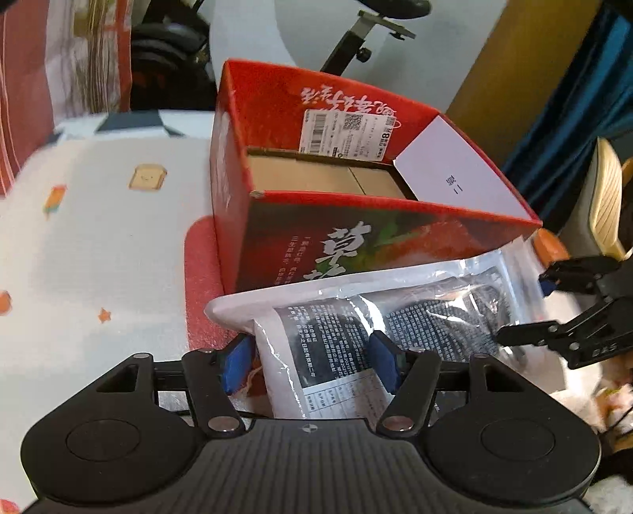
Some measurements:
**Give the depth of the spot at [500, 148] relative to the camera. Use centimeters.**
78.8 centimeters

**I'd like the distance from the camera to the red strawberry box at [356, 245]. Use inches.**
7.2 inches

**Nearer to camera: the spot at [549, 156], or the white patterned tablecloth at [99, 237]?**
The white patterned tablecloth at [99, 237]

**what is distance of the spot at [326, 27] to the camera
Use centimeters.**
85.2 centimeters

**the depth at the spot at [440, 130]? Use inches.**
14.3 inches

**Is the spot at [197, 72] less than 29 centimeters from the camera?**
No

